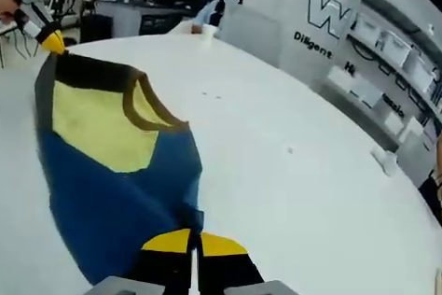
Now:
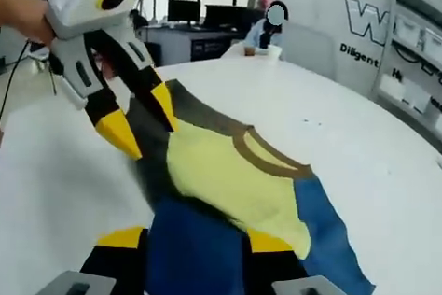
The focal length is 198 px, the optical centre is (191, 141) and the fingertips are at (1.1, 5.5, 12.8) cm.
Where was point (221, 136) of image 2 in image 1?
[112, 94]
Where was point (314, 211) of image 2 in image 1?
[172, 162]
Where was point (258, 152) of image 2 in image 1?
[140, 109]
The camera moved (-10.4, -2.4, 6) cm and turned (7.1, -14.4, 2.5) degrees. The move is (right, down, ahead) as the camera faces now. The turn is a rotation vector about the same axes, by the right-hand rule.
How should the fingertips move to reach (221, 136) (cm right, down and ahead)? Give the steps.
Match in image 1: (112, 94)
Lens distortion: too large to triangulate
Estimated depth ≈ 30.5 cm
Right of the camera = (x − centre x) × depth ÷ focal length = (221 − 191) × 30.5 ÷ 198 = 4.6 cm
Down from the camera = (y − centre y) × depth ÷ focal length = (136 − 141) × 30.5 ÷ 198 = -0.8 cm
From the fingertips = (right, down, depth) − fingertips = (4.6, -0.8, 30.5) − (1.1, 5.5, 12.8) = (3.5, -6.3, 17.7) cm
Would closing now pinch that exact spot? no
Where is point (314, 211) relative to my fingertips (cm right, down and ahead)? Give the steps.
Match in image 1: (172, 162)
Lens distortion: too large to triangulate
Estimated depth ≈ 19.0 cm
Right of the camera ≈ 14.6 cm
Down from the camera ≈ 8.3 cm
From the fingertips = (right, down, depth) − fingertips = (14.6, 8.3, 19.0) − (1.1, 5.5, 12.8) = (13.5, 2.8, 6.2) cm
Would closing now pinch that exact spot? no
